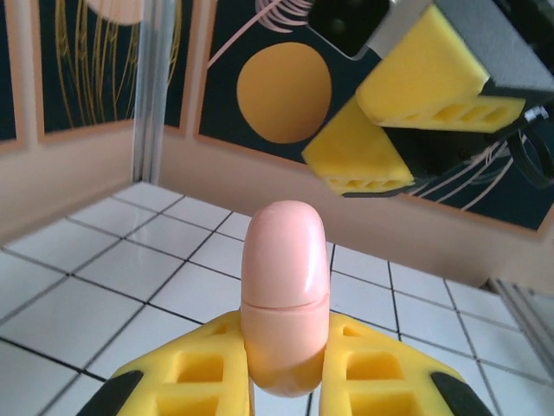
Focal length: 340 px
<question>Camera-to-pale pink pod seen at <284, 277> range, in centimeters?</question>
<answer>Its depth is about 7.1 cm.</answer>
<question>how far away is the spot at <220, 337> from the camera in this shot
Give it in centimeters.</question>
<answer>Approximately 7.4 cm.</answer>
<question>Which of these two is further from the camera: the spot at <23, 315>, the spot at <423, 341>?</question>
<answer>Probably the spot at <423, 341>.</answer>
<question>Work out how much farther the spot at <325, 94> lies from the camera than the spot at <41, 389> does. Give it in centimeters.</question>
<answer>The spot at <325, 94> is farther by 33.7 cm.</answer>
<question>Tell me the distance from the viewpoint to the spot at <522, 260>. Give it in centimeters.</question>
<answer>The camera is 63.1 cm from the spot at <522, 260>.</answer>
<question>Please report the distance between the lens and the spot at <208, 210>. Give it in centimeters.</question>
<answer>Its depth is about 63.5 cm.</answer>
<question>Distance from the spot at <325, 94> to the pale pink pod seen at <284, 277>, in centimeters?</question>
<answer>It's about 59.2 cm.</answer>
